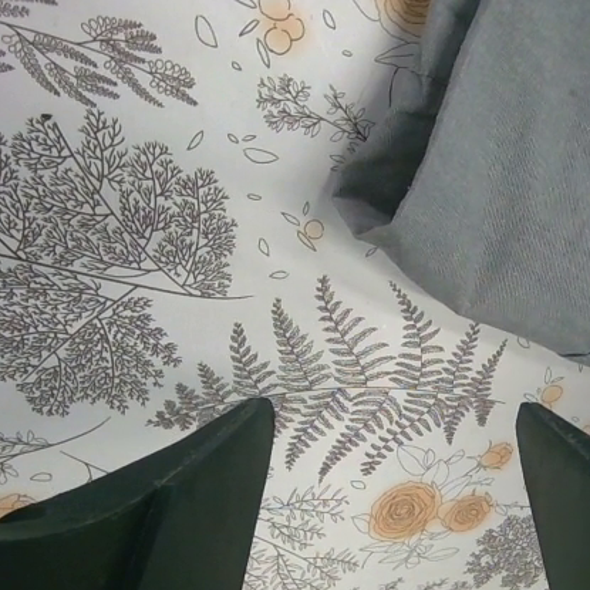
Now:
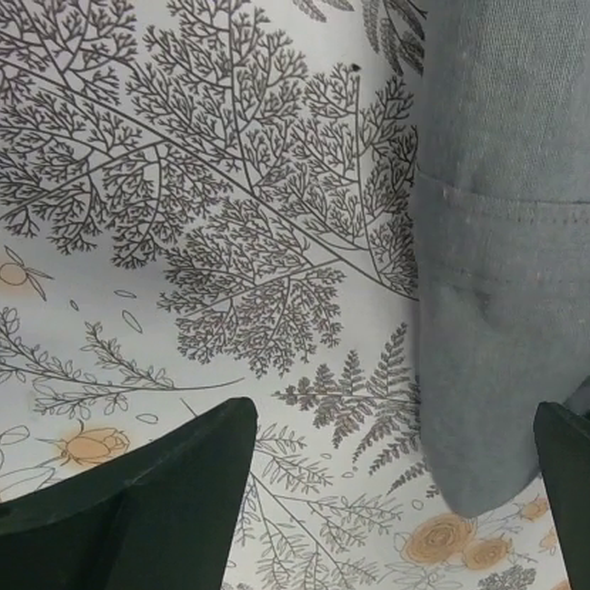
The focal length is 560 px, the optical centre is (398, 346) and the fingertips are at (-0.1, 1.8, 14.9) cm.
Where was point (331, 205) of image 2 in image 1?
[99, 242]
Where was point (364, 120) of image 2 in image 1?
[84, 158]
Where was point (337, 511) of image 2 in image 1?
[276, 511]
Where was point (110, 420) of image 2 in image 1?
[8, 488]
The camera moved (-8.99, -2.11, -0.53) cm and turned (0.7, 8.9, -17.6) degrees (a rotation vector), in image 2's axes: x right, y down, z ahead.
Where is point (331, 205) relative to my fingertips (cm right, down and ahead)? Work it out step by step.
Same point in image 1: (99, 242)
Lens distortion: small
Without the rotation = (99, 242) rotated by (-0.7, -8.9, 17.6) degrees = (30, 132)
Parallax in x = 30 − 331 = -301 px
Pixels from centre = 30 − 398 = -368 px
Depth = (focal length × move right − pixels from centre × move ahead) ÷ parallax = (560 × (-8.99) − (-368) × (-0.53)) ÷ (-301) = (-5034.4 − 195.04) ÷ (-301) = -5229.44 ÷ (-301) = 17.4 cm
Right of the camera = (x − centre x) × depth ÷ focal length = (331 − 398) × 17.4 ÷ 560 = -2.1 cm
Down from the camera = (y − centre y) × depth ÷ focal length = (205 − 346) × 17.4 ÷ 560 = -4.4 cm
From the fingertips = (right, down, depth) − fingertips = (-2.1, -4.4, 17.4) − (-0.1, 1.8, 14.9) = (-2.0, -6.2, 2.5) cm
If I closed now, would that point be between the fingertips? no
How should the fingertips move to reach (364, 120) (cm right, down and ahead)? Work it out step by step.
Same point in image 1: (84, 158)
Lens distortion: small
Without the rotation = (84, 158) rotated by (-0.7, -8.9, 17.6) degrees = (43, 40)
Parallax in x = 43 − 364 = -321 px
Pixels from centre = 43 − 398 = -355 px
Depth = (focal length × move right − pixels from centre × move ahead) ÷ parallax = (560 × (-8.99) − (-355) × (-0.53)) ÷ (-321) = (-5034.4 − 188.15) ÷ (-321) = -5222.55 ÷ (-321) = 16.3 cm
Right of the camera = (x − centre x) × depth ÷ focal length = (364 − 398) × 16.3 ÷ 560 = -1.0 cm
Down from the camera = (y − centre y) × depth ÷ focal length = (120 − 346) × 16.3 ÷ 560 = -6.6 cm
From the fingertips = (right, down, depth) − fingertips = (-1.0, -6.6, 16.3) − (-0.1, 1.8, 14.9) = (-0.9, -8.4, 1.4) cm
If I closed now, would that point be between the fingertips? no
